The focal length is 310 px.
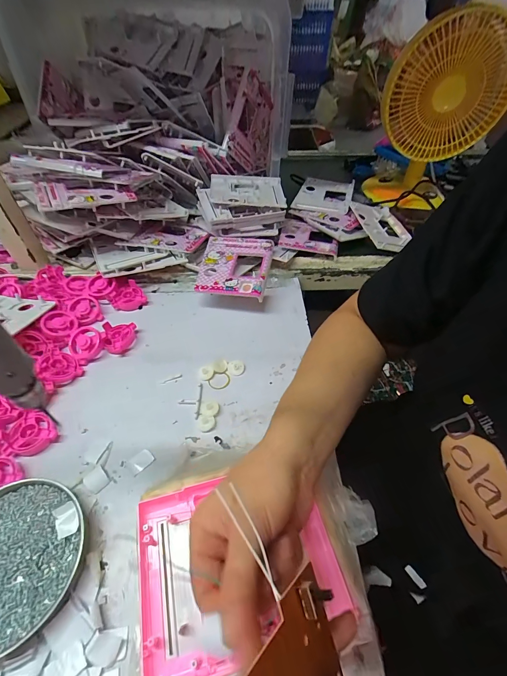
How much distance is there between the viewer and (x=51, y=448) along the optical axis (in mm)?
374

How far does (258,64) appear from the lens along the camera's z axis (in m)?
0.70

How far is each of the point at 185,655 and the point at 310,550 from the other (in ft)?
0.40

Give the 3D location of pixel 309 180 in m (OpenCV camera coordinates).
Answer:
(0.132, -0.372, 0.739)

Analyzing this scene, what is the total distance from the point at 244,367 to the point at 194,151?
432mm

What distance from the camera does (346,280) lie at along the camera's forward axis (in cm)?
58.2

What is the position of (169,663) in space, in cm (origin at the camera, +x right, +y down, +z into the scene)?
(-6.2, 24.2, 23.4)

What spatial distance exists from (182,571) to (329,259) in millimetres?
509

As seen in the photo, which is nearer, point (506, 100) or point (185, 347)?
point (185, 347)

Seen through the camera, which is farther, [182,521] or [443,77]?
[443,77]

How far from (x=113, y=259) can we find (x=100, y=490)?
37.3 cm

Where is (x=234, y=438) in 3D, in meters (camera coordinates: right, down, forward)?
(-0.024, 0.122, 0.380)

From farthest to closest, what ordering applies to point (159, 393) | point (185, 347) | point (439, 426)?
point (185, 347) > point (159, 393) > point (439, 426)

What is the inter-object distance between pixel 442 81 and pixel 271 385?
0.61 m

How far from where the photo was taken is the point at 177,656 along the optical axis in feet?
0.78

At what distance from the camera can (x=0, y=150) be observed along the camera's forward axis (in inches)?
33.45

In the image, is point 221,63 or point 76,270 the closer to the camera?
point 76,270

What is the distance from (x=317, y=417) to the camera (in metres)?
0.27

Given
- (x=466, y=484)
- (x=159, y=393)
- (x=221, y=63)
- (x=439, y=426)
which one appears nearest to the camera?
(x=466, y=484)

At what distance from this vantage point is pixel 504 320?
0.710ft

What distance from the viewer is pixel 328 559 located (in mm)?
276

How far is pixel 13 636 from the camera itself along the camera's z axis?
0.859ft

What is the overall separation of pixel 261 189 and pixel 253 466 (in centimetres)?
56.8
